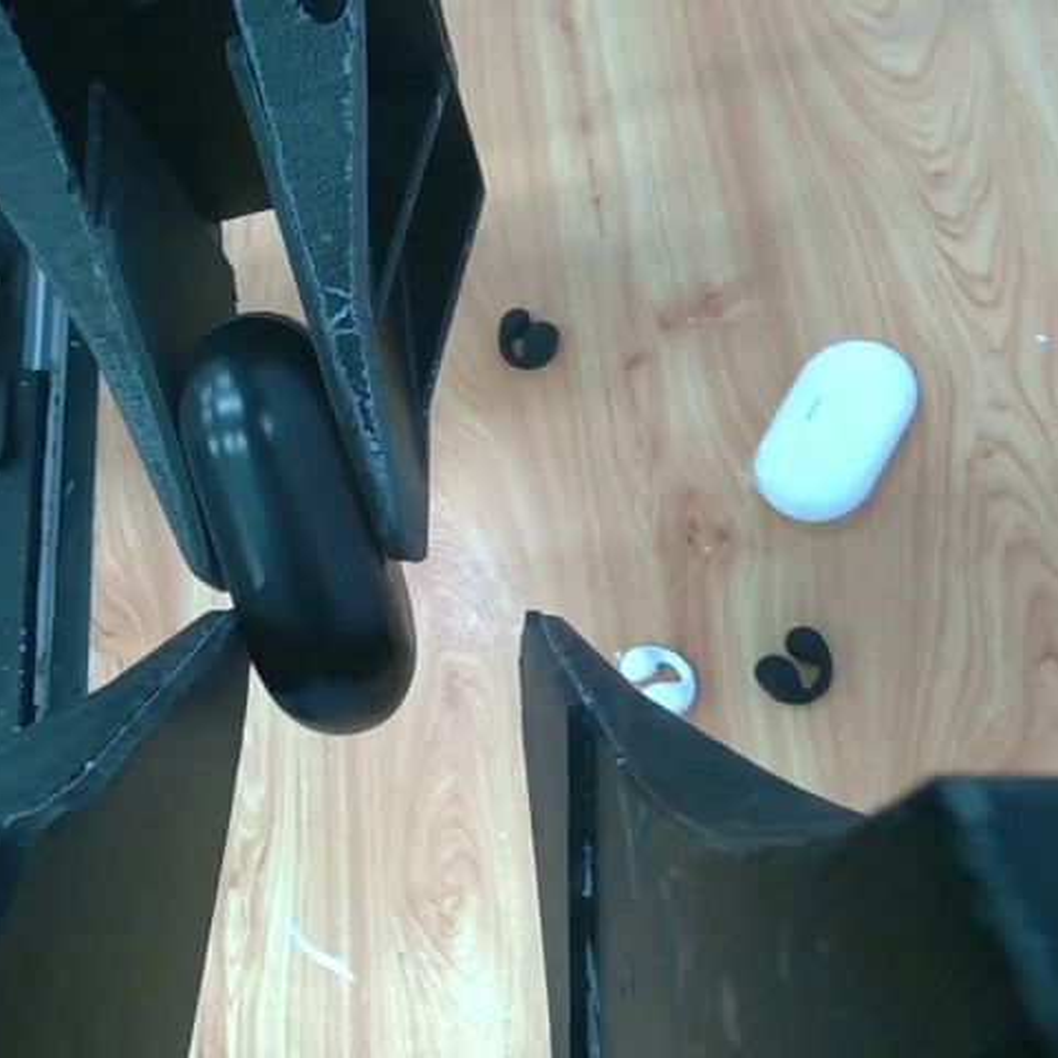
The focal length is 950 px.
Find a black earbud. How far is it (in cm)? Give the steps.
Position in the image: (776, 673)
Edge pixels: (773, 695), (826, 642)
Size in pixels = sqrt((826 - 773)**2 + (695 - 642)**2) = 75 px
Actual size ~ 2.6 cm
Depth = focal length * actual size / size in pixels = 950 * 2.6 / 75 = 32.9 cm
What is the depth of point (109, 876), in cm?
8.5
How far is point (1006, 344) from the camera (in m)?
0.331
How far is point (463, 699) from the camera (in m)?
0.367
